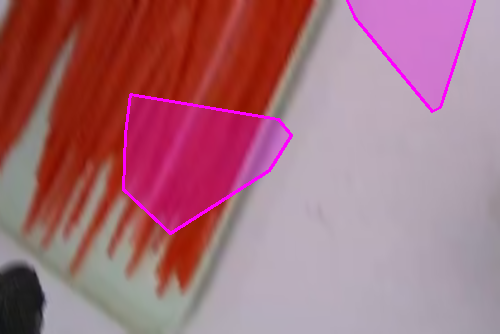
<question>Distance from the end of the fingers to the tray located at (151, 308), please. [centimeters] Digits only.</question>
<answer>29</answer>
